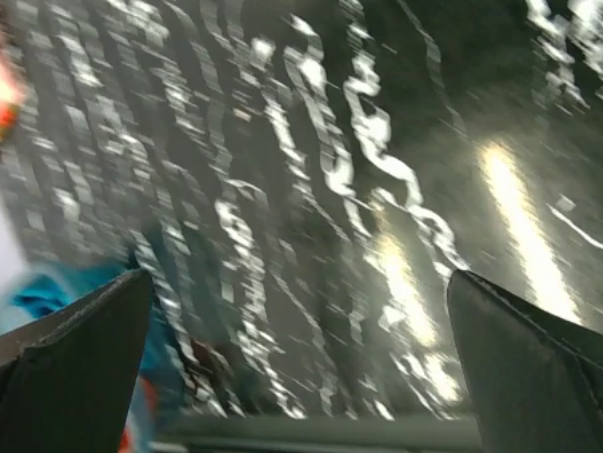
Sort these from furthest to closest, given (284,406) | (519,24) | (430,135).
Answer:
1. (284,406)
2. (430,135)
3. (519,24)

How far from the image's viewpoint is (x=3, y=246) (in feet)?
2.767

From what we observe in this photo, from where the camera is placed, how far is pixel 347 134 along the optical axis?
0.346m

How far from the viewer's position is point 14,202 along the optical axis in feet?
2.598

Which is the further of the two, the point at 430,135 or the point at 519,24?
the point at 430,135

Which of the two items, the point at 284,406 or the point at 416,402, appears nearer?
the point at 416,402

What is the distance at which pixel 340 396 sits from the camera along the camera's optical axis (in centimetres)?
42.6

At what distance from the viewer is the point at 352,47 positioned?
32.4 cm

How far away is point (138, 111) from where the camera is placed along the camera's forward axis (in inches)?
19.69

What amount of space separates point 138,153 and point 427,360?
0.340 m

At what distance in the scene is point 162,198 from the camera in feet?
1.693

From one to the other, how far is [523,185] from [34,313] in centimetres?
57.0

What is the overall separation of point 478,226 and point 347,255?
0.104 metres

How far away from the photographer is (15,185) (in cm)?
76.7

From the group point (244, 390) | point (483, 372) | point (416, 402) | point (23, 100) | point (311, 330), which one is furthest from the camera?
point (23, 100)

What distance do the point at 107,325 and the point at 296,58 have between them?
0.912ft

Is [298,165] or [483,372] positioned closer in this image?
[483,372]

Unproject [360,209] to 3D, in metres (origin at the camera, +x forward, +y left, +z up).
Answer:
(0.357, -0.040, 0.012)

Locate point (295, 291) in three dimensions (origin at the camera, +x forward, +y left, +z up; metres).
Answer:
(0.426, 0.005, -0.053)

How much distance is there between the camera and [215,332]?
1.709 ft

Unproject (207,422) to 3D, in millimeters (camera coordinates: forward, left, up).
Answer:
(588, 105, -219)

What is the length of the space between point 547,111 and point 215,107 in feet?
0.844

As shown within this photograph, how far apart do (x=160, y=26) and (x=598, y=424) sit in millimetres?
448
